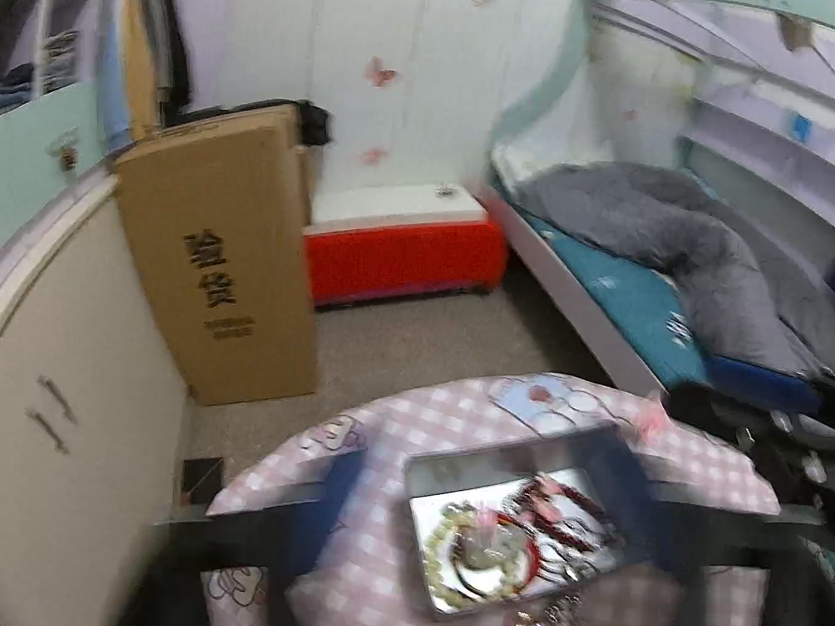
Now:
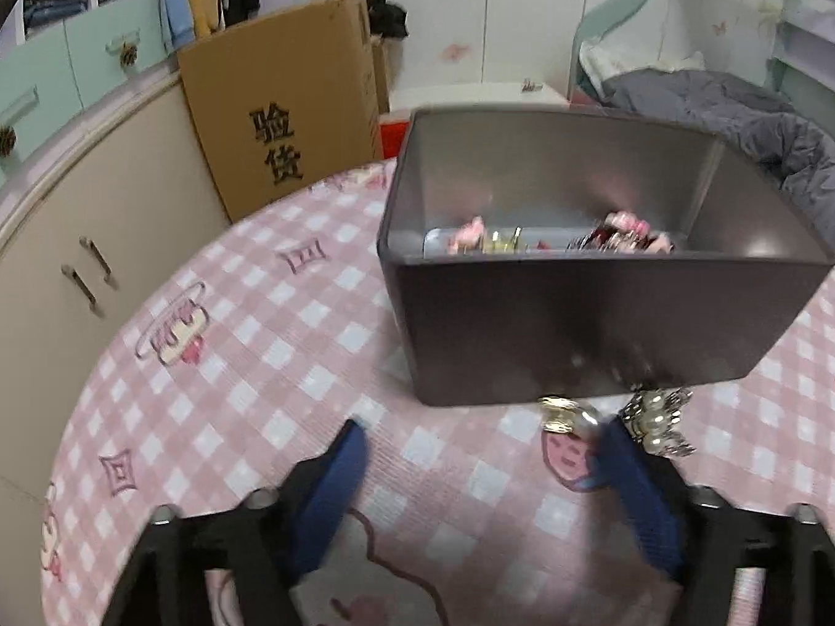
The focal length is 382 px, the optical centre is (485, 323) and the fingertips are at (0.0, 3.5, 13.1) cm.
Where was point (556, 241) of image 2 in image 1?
[494, 498]
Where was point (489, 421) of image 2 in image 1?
out of view
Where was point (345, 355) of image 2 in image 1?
[381, 598]
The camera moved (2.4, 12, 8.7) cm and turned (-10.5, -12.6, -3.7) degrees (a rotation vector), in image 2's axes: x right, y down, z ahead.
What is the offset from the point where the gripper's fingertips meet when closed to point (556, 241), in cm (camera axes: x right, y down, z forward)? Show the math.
In image 1: (494, 498)
Lens distortion: too large to triangulate
Estimated depth ≈ 17.8 cm
Right of the camera = (x − centre x) × depth / focal length = (556 − 485) × 17.8 / 382 = 3.3 cm
Down from the camera = (y − centre y) × depth / focal length = (241 − 323) × 17.8 / 382 = -3.8 cm
From the fingertips = (right, down, depth) − fingertips = (3.3, -3.8, 17.8) − (0.0, 3.5, 13.1) = (3.3, -7.3, 4.7) cm
Between the fingers? no
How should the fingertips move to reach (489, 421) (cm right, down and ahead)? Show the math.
In image 1: out of view, so can't triangulate
Estimated depth ≈ 12.6 cm
Right of the camera = (x − centre x) × depth / focal length = (489 − 485) × 12.6 / 382 = 0.1 cm
Down from the camera = (y − centre y) × depth / focal length = (421 − 323) × 12.6 / 382 = 3.2 cm
From the fingertips = (right, down, depth) − fingertips = (0.1, 3.2, 12.6) − (0.0, 3.5, 13.1) = (0.1, -0.3, -0.5) cm
Between the fingers? yes
